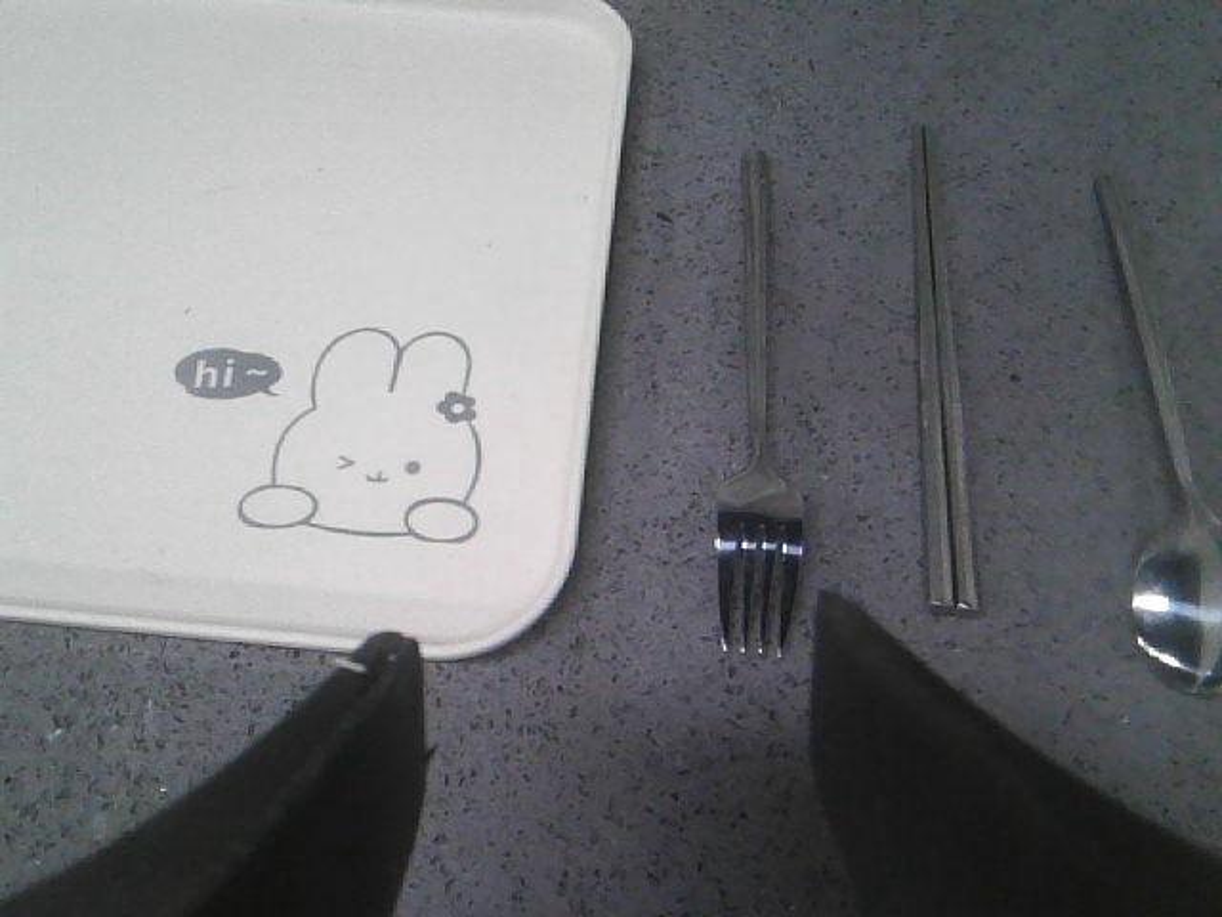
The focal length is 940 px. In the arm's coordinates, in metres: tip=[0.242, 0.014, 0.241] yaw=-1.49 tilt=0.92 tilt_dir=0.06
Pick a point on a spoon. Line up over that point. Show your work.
Spoon: pixel (1184, 591)
Going straight down, the gripper lands at: (618, 858)
Offset right in the picture ~ 0.156 m
Offset up in the picture ~ 0.065 m
Picture right, in the arm's axes = (cos(yaw), sin(yaw)) = (cos(-1.49), sin(-1.49)) = (0.081, -0.997)
Picture up, in the arm's axes = (-sin(yaw), cos(yaw)) = (0.997, 0.081)
Move = offset right * picture right + offset up * picture up = 0.156 * (0.081, -0.997) + 0.065 * (0.997, 0.081) = (0.077, -0.150) m
New position = tip + move = (0.242, 0.014) + (0.077, -0.150) = (0.319, -0.136) m
Length of the move = sqrt(0.077**2 + (-0.150)**2) = 0.169 m
Lined up before the move (within 0.02 m)? 0.169 >= 0.02, so no
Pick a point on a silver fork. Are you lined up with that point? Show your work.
Silver fork: pixel (758, 384)
Going straight down, the gripper lands at: (618, 858)
Offset right in the picture ~ 0.045 m
Offset up in the picture ~ 0.132 m
Picture right, in the arm's axes = (cos(yaw), sin(yaw)) = (cos(-1.49), sin(-1.49)) = (0.081, -0.997)
Picture up, in the arm's axes = (-sin(yaw), cos(yaw)) = (0.997, 0.081)
Move = offset right * picture right + offset up * picture up = 0.045 * (0.081, -0.997) + 0.132 * (0.997, 0.081) = (0.135, -0.034) m
New position = tip + move = (0.242, 0.014) + (0.135, -0.034) = (0.377, -0.020) m
Length of the move = sqrt(0.135**2 + (-0.034)**2) = 0.139 m
Lined up (within 0.02 m)? 0.139 >= 0.02, so no
